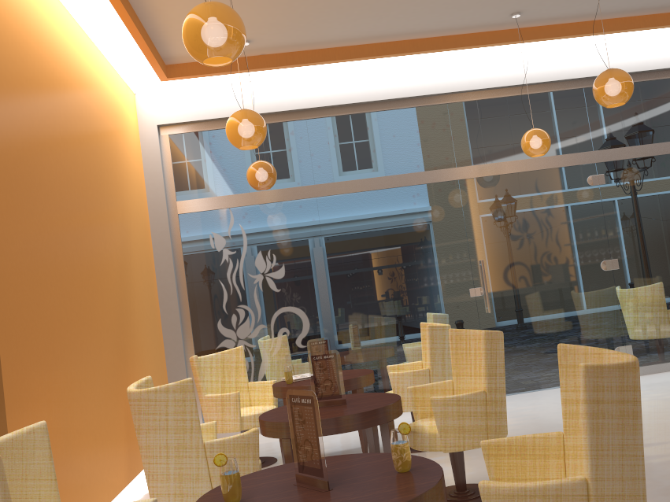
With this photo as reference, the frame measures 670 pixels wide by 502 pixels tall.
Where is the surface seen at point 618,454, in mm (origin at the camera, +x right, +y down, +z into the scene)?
(871, 625, 2115)

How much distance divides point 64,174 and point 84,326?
42.6 inches

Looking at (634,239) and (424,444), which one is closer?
(424,444)

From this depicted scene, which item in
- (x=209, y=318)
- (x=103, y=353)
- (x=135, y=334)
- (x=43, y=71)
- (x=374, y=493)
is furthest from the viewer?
(x=209, y=318)

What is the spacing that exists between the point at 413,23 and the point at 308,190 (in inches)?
83.5

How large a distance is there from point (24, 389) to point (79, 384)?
35.1 inches

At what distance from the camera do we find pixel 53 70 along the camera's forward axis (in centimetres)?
507

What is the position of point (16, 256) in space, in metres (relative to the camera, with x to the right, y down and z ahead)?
(-1.78, 0.03, 3.97)

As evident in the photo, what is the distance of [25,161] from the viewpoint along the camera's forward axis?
14.1 feet

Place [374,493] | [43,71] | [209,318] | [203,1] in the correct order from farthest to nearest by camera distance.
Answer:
1. [209,318]
2. [203,1]
3. [43,71]
4. [374,493]

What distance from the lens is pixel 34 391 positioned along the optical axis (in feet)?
13.0

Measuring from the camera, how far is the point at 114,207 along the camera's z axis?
627 cm

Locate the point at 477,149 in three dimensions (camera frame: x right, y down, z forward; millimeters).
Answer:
(1643, -1175, 7991)

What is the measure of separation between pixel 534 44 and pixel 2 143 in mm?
5877

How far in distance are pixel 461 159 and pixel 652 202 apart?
2.30 meters

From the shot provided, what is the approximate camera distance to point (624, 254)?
797 centimetres

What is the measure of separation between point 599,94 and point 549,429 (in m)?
2.77

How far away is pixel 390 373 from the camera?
5646mm

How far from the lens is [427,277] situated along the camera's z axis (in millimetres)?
7850

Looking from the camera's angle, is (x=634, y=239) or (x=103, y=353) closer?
(x=103, y=353)

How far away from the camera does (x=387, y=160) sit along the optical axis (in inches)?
312

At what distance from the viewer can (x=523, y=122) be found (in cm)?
804

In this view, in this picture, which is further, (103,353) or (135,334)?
(135,334)
